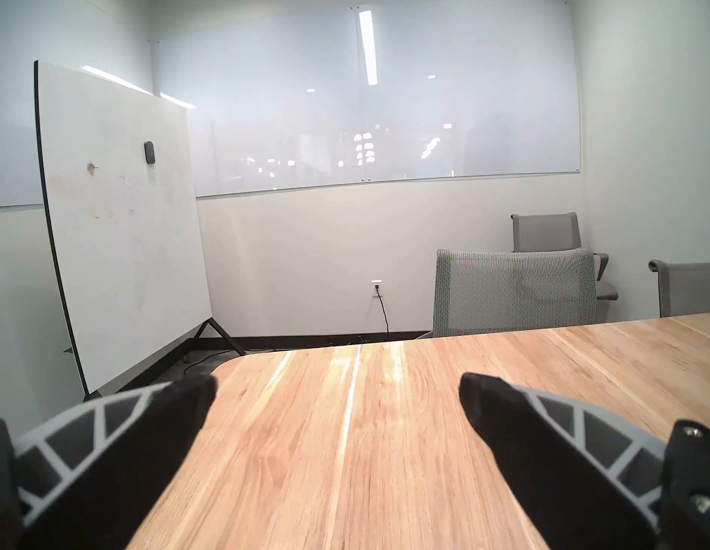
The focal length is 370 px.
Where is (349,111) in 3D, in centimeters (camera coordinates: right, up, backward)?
(-2.7, 111.0, -243.9)

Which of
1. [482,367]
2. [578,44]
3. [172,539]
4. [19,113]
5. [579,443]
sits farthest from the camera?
[578,44]

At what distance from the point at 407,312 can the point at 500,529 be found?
7.646 feet

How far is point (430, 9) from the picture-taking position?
2.276 meters

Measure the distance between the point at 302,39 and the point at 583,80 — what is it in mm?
1888

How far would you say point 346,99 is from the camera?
7.965 ft

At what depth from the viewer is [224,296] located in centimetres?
275.2

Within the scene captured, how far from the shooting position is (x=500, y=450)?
0.272 ft

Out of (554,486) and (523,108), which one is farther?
(523,108)

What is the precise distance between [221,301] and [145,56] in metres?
1.882

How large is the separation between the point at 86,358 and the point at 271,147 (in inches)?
69.41

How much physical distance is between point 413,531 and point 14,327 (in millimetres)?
1858

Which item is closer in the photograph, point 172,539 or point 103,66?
point 172,539

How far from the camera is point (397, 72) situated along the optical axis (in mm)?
2370

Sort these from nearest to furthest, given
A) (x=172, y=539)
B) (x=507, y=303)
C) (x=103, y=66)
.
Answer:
(x=172, y=539) → (x=507, y=303) → (x=103, y=66)

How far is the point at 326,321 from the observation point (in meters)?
2.718

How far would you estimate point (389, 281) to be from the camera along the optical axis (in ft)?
8.609

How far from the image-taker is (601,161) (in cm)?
214.8

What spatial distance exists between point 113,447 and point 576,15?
3086 mm

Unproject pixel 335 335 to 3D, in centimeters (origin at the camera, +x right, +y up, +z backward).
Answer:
(-13.8, -44.9, -272.9)

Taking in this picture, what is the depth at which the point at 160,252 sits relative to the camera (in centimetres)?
210.2

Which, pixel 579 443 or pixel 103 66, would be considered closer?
pixel 579 443

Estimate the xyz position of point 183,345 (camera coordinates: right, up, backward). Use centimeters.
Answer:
(-127.9, -52.9, -262.4)
